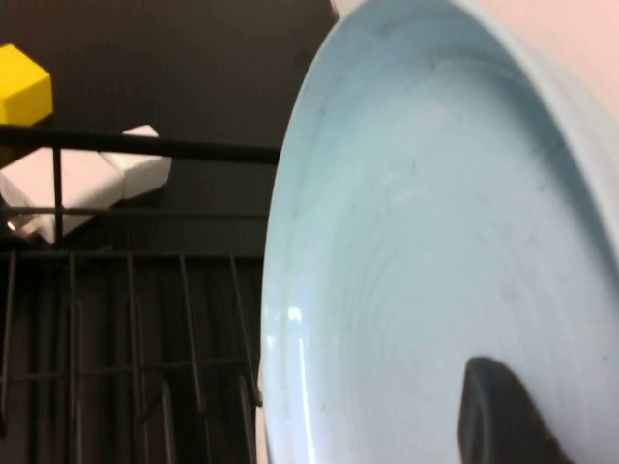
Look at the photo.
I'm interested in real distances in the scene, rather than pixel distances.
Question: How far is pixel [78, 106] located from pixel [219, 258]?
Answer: 15.4 centimeters.

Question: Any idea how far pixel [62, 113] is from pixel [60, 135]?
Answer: 17.2 centimeters.

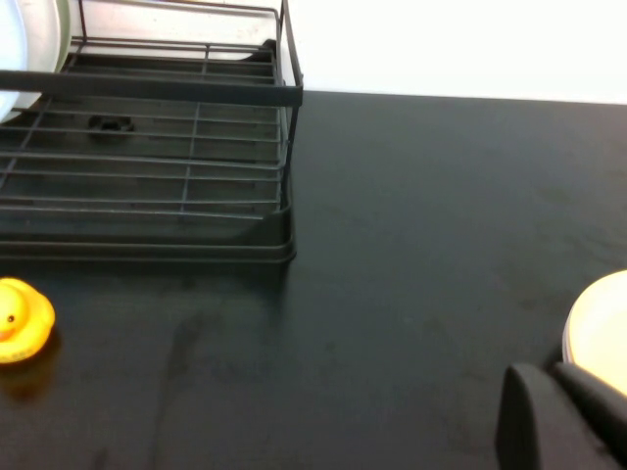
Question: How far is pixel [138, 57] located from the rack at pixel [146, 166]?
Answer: 21.9 centimeters.

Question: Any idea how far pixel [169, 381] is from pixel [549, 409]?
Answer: 28.1 centimeters.

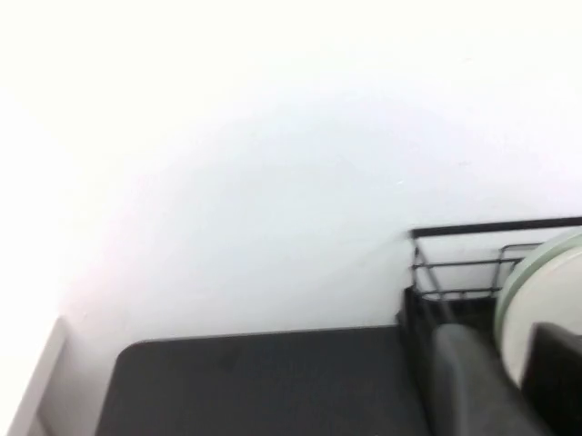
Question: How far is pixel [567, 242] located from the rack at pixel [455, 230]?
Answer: 16.4 centimeters.

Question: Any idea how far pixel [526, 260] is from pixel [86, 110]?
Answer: 45.6 centimeters.

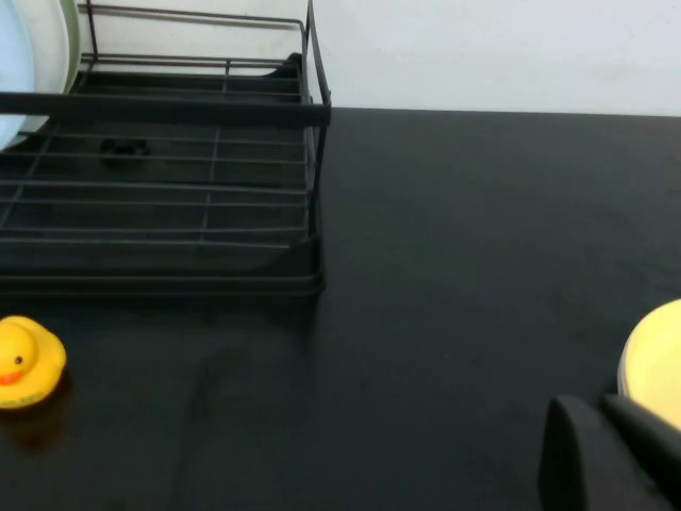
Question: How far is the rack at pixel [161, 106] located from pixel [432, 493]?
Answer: 24.3 centimeters.

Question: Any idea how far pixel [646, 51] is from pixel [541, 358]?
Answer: 47.3 centimeters.

